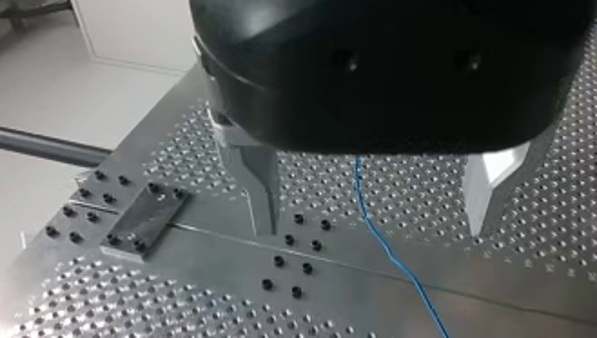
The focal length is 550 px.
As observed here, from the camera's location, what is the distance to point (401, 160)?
65.1 centimetres

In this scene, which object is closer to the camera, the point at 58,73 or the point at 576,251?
the point at 576,251

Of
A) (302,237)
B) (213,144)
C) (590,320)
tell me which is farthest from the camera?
(213,144)

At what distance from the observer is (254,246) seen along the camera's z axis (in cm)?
56.3

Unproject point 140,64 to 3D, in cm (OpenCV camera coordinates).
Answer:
(-58.0, -38.4, 210.7)

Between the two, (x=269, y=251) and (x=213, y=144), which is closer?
(x=269, y=251)

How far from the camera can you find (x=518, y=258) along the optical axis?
53.3 centimetres

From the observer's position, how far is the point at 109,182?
2.121 ft

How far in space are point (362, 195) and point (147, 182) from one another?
0.24 meters

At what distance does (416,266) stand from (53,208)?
4.573 feet

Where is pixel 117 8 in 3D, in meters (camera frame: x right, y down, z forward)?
(-0.620, -0.550, 1.976)

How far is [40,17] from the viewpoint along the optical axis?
2440 millimetres

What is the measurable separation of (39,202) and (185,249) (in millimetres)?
1285

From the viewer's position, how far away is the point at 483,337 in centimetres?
47.1

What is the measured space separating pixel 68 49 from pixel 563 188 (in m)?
2.08

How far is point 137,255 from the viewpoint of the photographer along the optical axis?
0.56 m

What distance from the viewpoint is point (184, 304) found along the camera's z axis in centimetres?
51.5

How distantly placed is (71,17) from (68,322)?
2.21 m

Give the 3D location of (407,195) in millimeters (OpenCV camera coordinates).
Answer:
(121, 29, 607)

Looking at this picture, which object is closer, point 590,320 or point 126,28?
point 590,320

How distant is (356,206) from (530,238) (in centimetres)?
18.4

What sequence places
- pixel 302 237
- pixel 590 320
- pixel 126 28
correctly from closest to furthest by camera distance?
pixel 590 320 < pixel 302 237 < pixel 126 28

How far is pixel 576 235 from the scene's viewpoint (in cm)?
55.2
